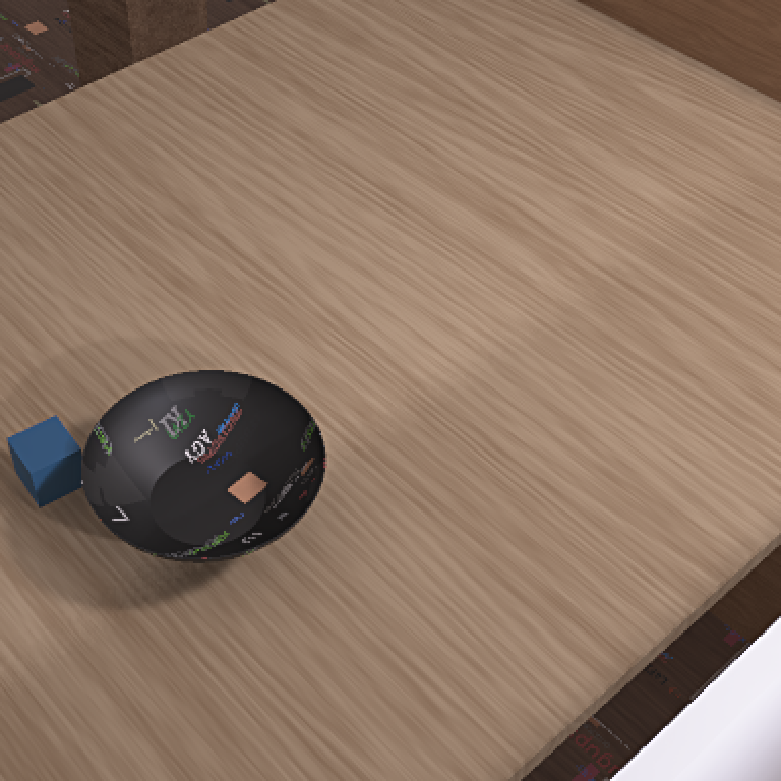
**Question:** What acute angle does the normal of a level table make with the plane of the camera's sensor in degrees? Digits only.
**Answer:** 47

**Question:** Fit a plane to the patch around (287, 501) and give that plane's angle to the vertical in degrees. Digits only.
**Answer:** 49

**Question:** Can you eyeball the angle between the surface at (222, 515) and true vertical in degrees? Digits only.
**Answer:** 90

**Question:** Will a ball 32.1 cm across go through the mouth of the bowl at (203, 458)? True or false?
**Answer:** False

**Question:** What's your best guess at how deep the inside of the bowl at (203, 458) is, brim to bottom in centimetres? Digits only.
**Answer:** 5.1

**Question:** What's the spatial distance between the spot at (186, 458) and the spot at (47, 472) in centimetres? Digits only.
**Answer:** 11.7

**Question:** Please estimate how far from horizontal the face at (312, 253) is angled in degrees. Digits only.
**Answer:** 0

